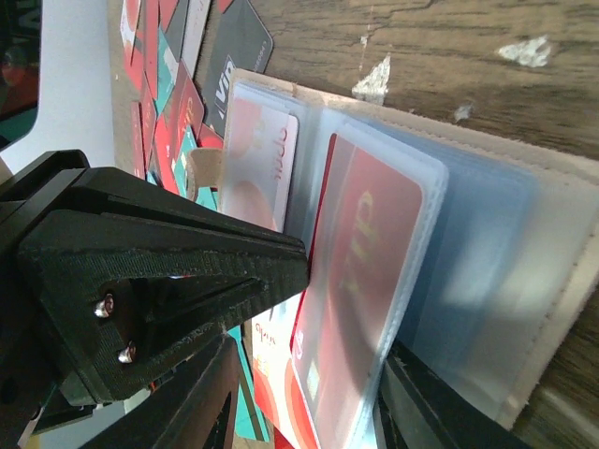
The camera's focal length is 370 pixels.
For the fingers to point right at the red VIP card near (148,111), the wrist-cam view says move up.
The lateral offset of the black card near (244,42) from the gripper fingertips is 3 cm left.
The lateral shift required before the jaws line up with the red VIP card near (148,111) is 14 cm left.
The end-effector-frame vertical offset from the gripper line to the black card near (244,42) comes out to 8 cm up.
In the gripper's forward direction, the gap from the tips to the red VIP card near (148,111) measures 27 cm.
